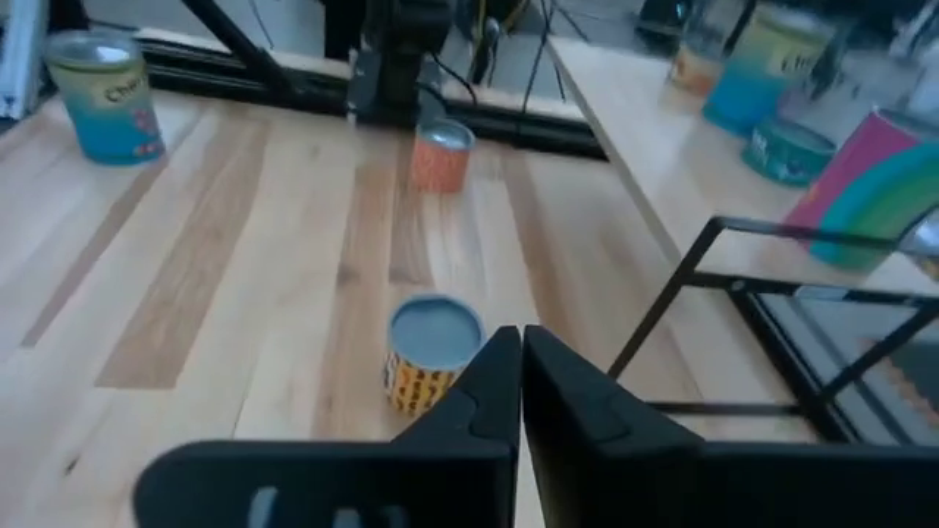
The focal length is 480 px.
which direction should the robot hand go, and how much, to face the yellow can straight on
Lining the jaws up with the yellow can requires a translation of 1.6 in left and 4.0 in down.

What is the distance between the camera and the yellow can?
The camera is separated from the yellow can by 12.1 in.

